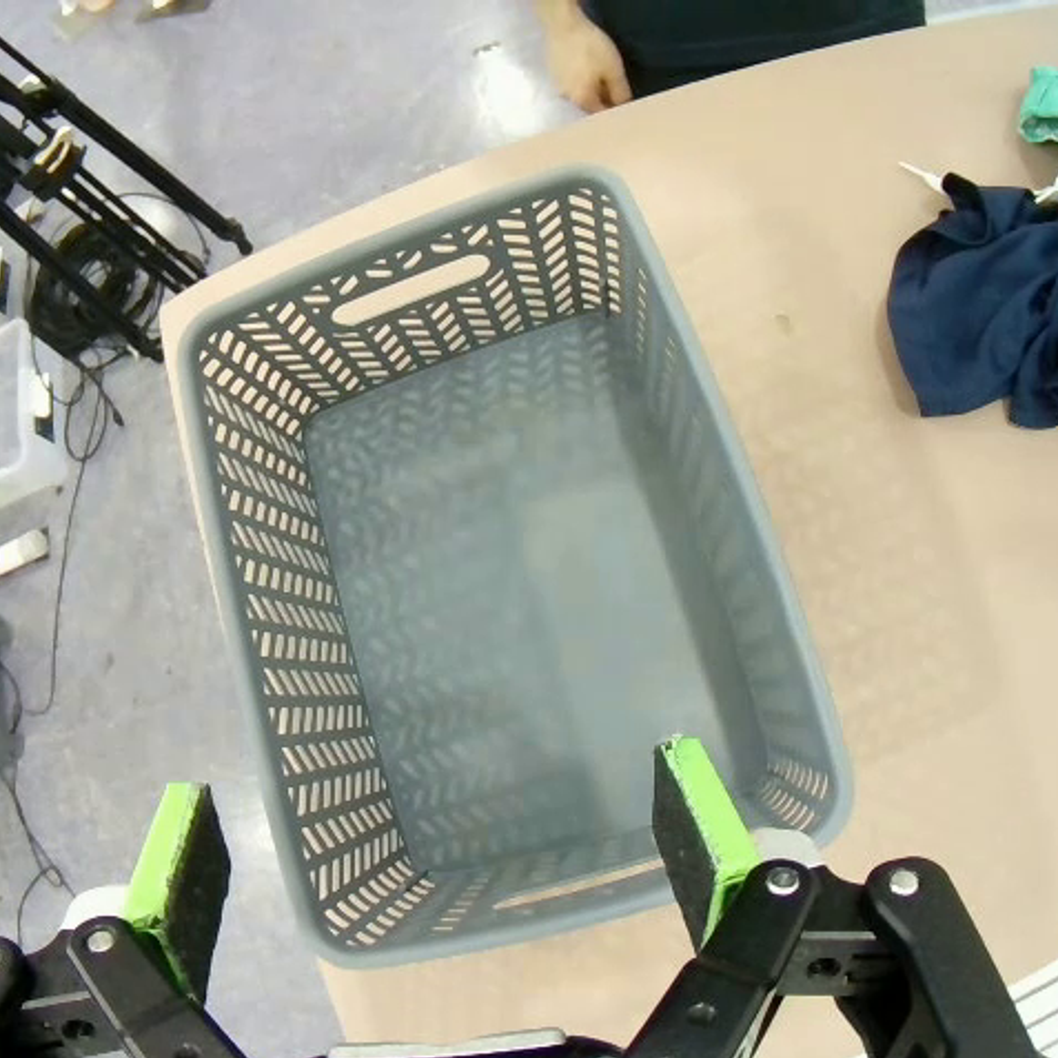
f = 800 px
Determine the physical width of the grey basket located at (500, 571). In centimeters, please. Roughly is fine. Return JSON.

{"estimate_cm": 22}

